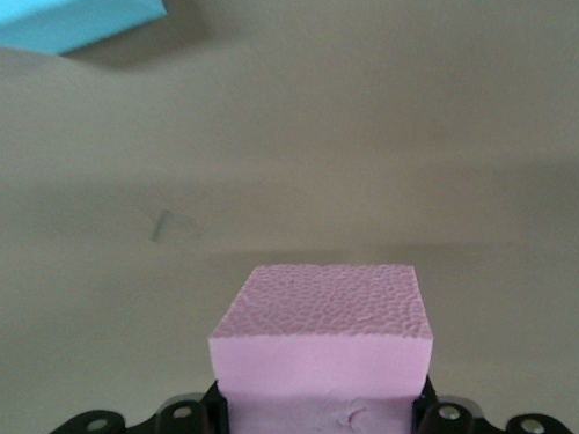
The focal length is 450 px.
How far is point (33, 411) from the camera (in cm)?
27.1
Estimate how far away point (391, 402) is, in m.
0.12
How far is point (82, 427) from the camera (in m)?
0.10
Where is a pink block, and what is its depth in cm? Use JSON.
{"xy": [322, 347], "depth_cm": 11.7}
